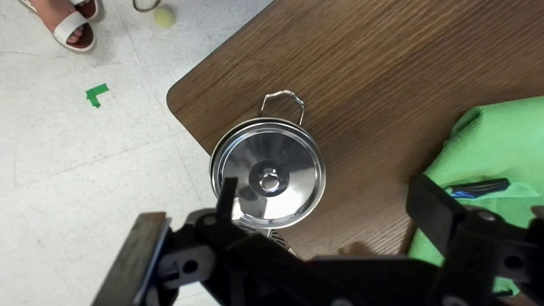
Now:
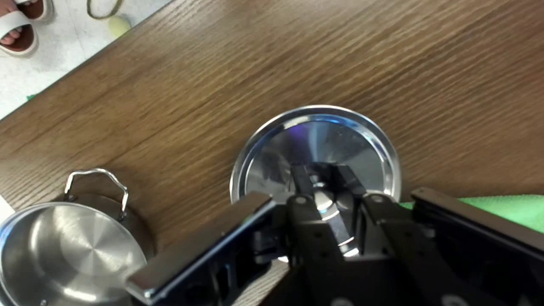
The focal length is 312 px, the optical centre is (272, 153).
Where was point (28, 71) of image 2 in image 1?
[85, 67]
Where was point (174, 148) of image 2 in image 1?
[316, 80]
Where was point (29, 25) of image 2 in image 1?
[88, 23]
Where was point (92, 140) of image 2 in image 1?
[255, 81]
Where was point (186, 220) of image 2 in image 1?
[324, 137]
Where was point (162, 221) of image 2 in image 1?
hidden
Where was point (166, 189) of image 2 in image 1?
[309, 113]
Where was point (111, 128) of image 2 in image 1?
[269, 70]
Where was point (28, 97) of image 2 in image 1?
[87, 91]
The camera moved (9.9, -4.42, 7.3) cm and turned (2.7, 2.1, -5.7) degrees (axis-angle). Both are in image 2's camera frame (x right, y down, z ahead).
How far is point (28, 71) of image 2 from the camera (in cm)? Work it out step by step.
Match in image 1: (85, 67)
Lens distortion: small
Corrected for the turn = (85, 67) rotated by (-2.7, -2.1, 5.7) degrees = (81, 62)
Shift in x = 81 - 28 = 53 px
Pixels from centre = 81 - 272 = -191 px
Depth = (focal length · move right - pixels from centre · move ahead) / shift = (312 · 9.9 - (-191) · 7.3) / 53 = (3088.8 - (-1394.3)) / 53 = 4483.1 / 53 = 84.6 cm
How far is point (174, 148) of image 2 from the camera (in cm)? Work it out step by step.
Match in image 1: (316, 80)
Lens distortion: small
Corrected for the turn = (316, 80) rotated by (-2.7, -2.1, 5.7) degrees = (310, 100)
Shift in x = 310 - 174 = 136 px
Pixels from centre = 310 - 272 = 38 px
Depth = (focal length · move right - pixels from centre · move ahead) / shift = (312 · 9.9 - 38 · 7.3) / 136 = (3088.8 - 277.4) / 136 = 2811.4 / 136 = 20.7 cm
